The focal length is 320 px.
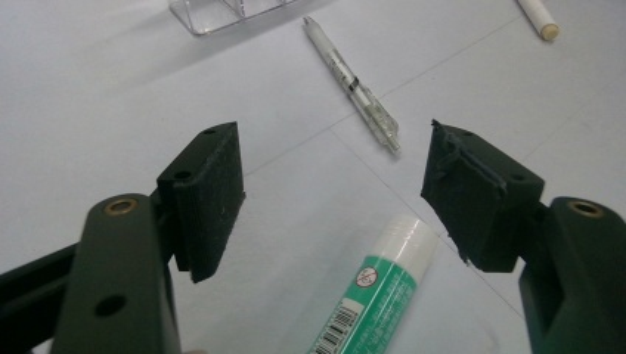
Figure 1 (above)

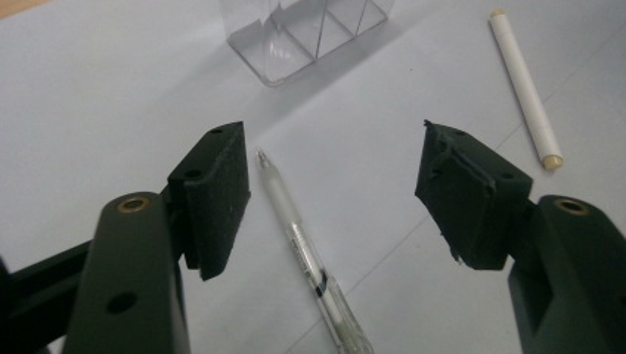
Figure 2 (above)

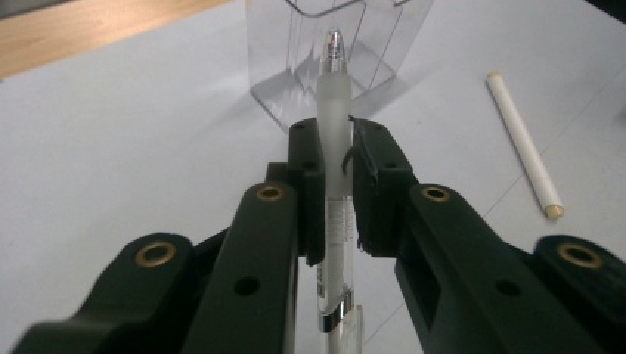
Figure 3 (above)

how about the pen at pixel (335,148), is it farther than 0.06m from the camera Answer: yes
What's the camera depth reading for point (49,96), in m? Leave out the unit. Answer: 0.232
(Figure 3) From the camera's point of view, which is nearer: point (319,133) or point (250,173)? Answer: point (319,133)
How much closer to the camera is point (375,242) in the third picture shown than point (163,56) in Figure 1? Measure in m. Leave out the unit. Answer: 0.152
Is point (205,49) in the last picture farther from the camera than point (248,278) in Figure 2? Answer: yes
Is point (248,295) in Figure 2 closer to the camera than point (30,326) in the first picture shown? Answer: no
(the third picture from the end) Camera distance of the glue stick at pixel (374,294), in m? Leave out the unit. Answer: 0.127
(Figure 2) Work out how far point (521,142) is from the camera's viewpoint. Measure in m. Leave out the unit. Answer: 0.234
